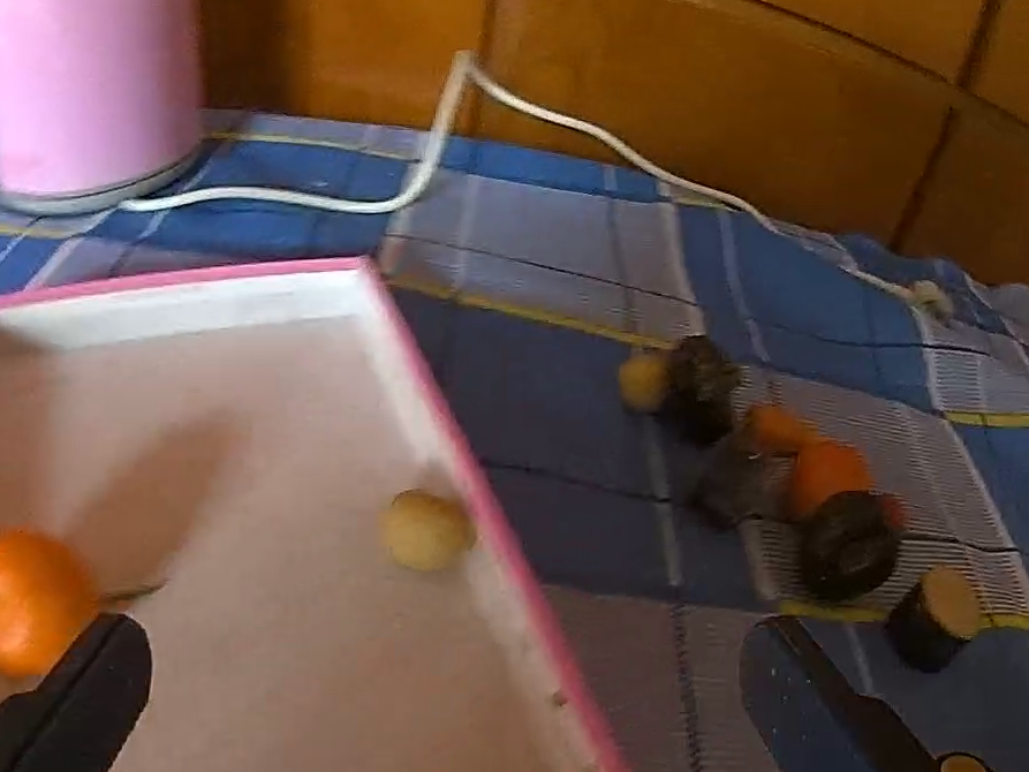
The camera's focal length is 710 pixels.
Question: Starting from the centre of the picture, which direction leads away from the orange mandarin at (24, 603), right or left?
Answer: right

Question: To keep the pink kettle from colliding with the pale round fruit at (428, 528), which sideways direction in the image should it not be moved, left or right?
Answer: right

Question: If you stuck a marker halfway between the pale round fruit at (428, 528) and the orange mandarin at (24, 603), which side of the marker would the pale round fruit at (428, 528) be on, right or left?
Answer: right

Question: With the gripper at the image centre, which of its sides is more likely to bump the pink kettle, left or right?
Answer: left

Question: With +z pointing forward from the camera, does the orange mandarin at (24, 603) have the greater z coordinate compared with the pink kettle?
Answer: no

